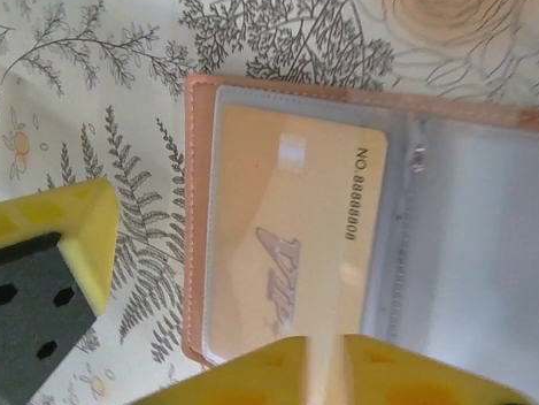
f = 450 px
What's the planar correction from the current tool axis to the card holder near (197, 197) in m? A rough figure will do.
0.04 m left / 0.00 m up.
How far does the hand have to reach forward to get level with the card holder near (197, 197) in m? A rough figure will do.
~0.07 m.
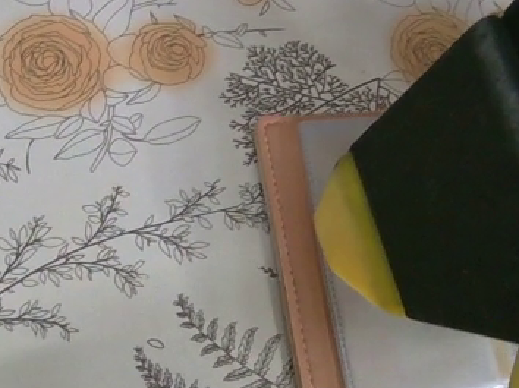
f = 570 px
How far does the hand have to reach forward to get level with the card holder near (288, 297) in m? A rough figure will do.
~0.08 m.
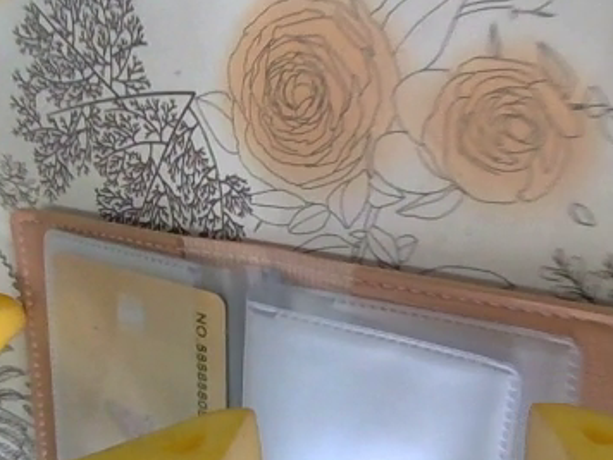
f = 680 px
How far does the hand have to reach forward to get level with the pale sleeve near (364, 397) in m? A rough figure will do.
~0.03 m.
